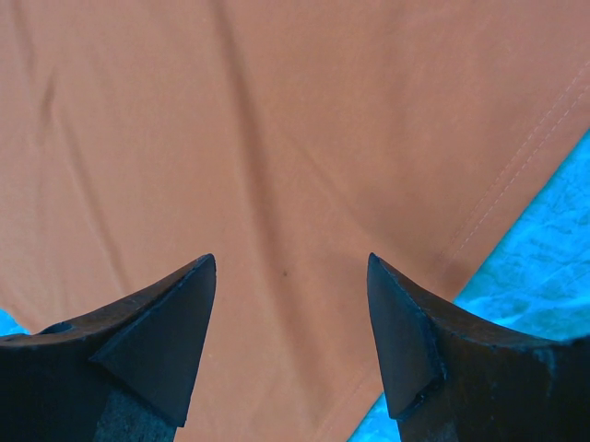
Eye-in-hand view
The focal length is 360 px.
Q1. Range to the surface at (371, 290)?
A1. 13.8 cm

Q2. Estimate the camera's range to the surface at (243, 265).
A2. 24.3 cm

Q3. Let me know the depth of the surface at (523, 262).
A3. 18.0 cm

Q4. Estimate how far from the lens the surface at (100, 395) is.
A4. 6.6 cm

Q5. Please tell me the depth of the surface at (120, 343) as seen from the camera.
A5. 7.2 cm

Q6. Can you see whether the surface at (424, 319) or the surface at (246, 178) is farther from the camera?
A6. the surface at (246, 178)

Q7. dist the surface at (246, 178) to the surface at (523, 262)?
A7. 16.0 cm

